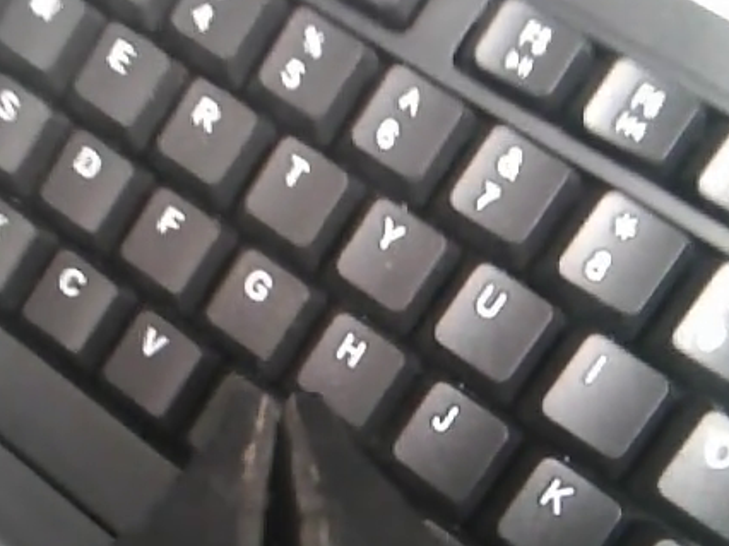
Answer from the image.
Would the keyboard at (84,158) remain out ahead of the end effector after it moves 3.3 centimetres forward? (yes/no)
Yes

Please tell me how far I should go up or down in the gripper frame to center on the keyboard at (84,158). Round it. Write numbers in words.
Up by four centimetres

Which side would I find the keyboard at (84,158) on relative to my fingers, left or right?
Left

